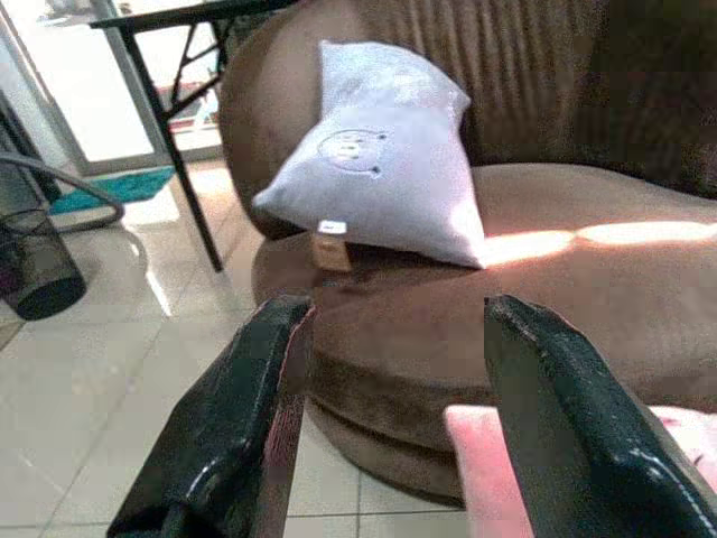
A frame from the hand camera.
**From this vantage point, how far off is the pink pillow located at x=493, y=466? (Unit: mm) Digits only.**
449

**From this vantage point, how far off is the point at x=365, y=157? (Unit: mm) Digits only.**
533

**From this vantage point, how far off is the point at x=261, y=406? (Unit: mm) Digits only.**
62

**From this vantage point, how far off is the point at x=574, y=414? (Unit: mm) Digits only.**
62

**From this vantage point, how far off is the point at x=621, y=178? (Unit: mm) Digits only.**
781

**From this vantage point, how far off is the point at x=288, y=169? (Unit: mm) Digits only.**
535

